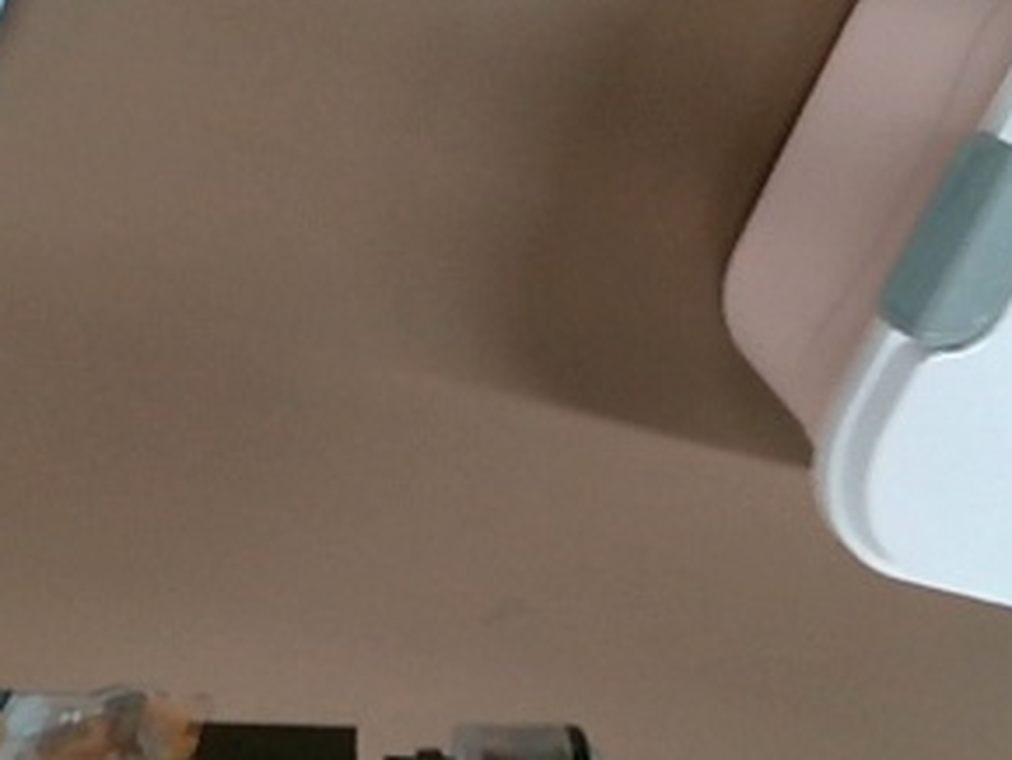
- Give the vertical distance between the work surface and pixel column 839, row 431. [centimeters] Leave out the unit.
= 14.5
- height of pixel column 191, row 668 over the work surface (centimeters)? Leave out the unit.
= 0.0
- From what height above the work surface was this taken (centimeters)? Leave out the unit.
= 48.8
